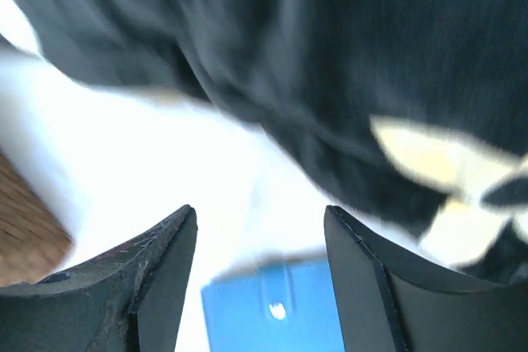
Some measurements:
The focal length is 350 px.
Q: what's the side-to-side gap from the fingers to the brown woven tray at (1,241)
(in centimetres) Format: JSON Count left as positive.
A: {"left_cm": 15}
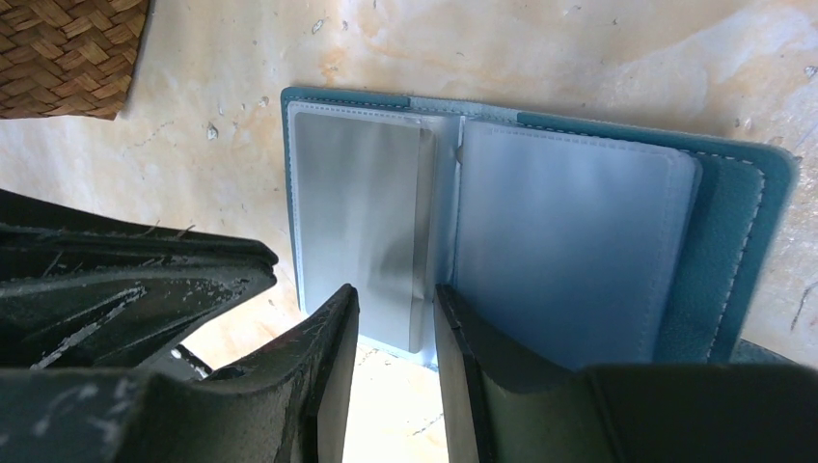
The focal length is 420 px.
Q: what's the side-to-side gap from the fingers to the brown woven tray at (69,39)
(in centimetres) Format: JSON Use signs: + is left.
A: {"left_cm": 15}
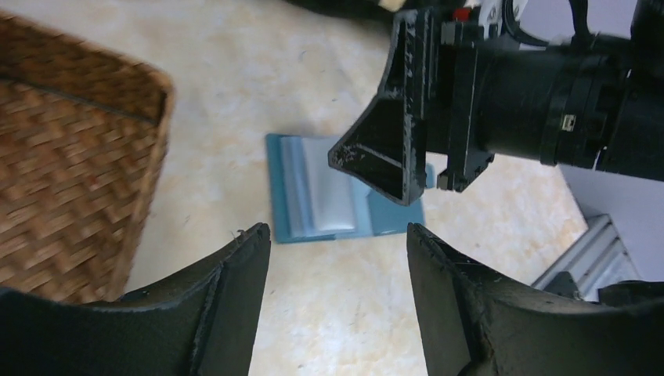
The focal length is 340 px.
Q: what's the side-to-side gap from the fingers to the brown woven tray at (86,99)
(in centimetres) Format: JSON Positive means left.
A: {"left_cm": 18}
